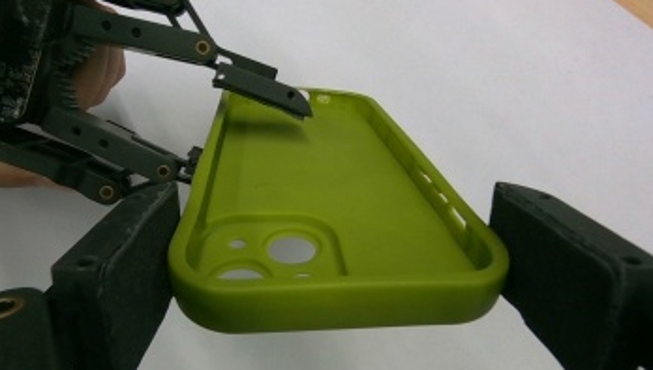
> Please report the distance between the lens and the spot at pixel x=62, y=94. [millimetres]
144 millimetres.
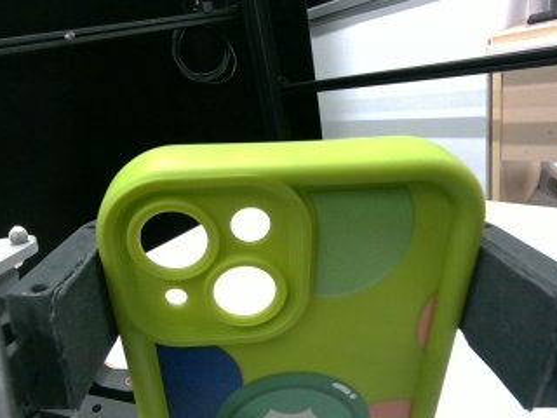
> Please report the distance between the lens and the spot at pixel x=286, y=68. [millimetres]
1552 millimetres.
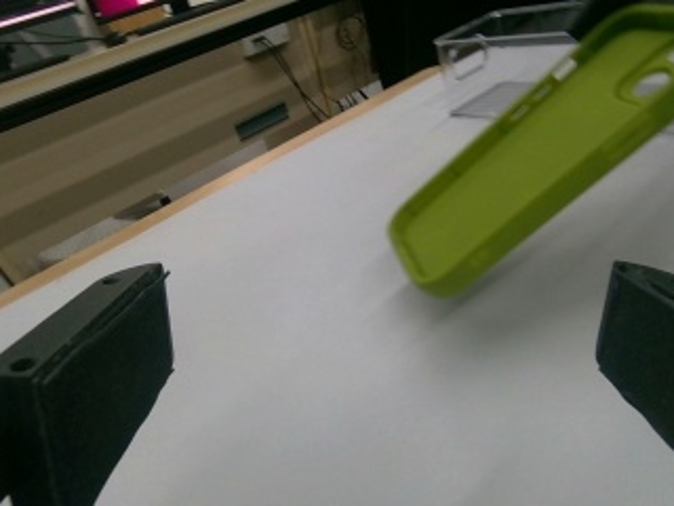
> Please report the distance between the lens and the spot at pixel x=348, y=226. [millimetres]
335 millimetres.
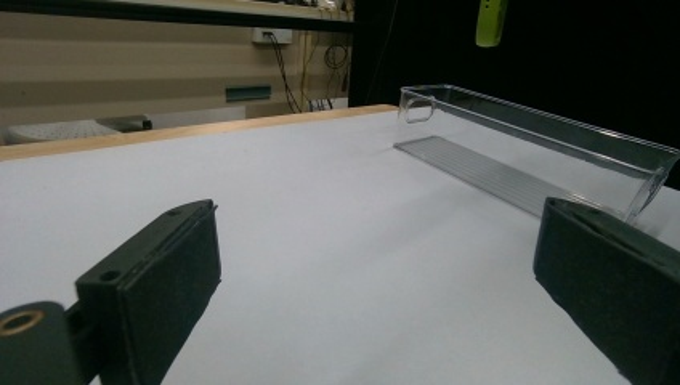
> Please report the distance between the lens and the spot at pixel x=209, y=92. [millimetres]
1429 millimetres.
